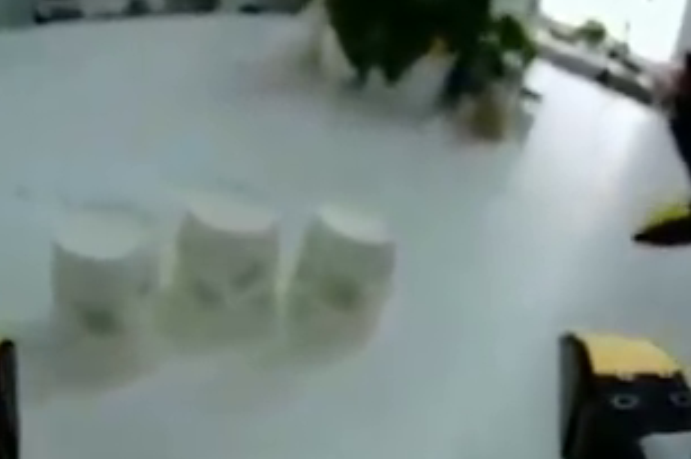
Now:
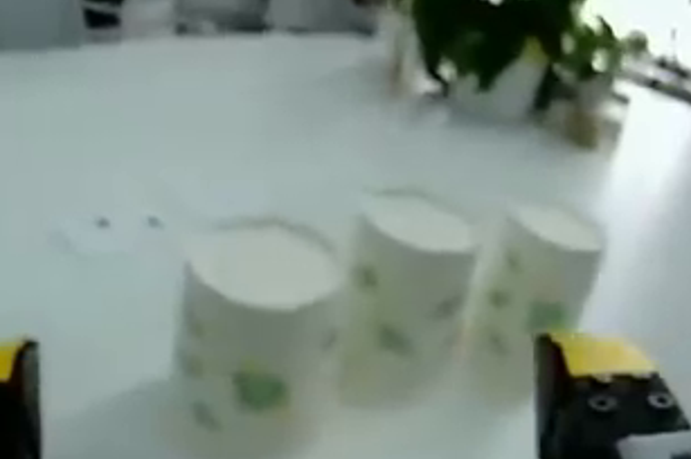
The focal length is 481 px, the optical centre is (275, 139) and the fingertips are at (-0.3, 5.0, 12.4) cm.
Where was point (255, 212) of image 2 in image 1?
[180, 195]
